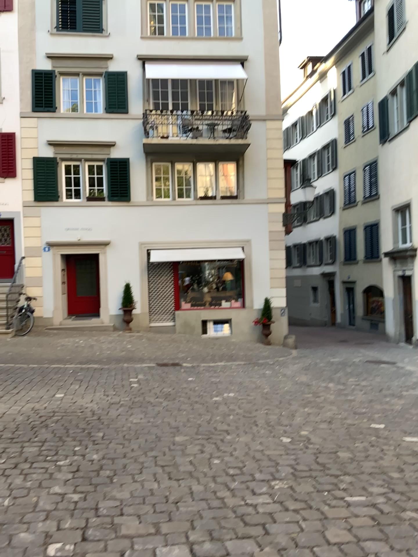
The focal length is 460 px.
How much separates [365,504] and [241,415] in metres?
1.95

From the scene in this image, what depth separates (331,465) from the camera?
3.36 meters

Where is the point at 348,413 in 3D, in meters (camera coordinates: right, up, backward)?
(1.41, -1.41, -4.65)

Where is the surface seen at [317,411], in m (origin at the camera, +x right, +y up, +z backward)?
(1.12, -1.42, -4.74)

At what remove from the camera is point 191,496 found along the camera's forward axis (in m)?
2.86

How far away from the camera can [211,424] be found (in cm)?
434

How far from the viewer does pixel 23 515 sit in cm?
260

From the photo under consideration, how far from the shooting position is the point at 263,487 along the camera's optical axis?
298 cm

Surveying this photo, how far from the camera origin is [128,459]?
3.46 m

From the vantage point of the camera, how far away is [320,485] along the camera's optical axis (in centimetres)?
302

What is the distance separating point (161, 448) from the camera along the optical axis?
145 inches

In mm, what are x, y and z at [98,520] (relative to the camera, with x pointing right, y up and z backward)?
(-608, -1367, -2559)

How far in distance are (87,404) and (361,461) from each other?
2.89 m

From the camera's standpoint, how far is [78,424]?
4305 millimetres
